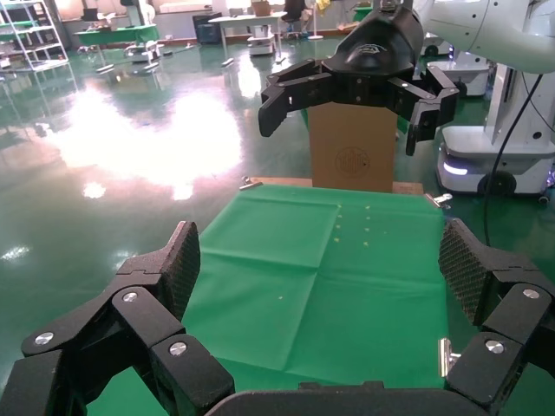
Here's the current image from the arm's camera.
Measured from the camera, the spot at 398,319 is 67 cm away.
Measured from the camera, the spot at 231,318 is 69 cm away.
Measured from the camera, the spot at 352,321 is 67 cm away.
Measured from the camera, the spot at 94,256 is 196 cm away.
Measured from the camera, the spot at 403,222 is 91 cm away.
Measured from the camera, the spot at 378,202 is 99 cm away.
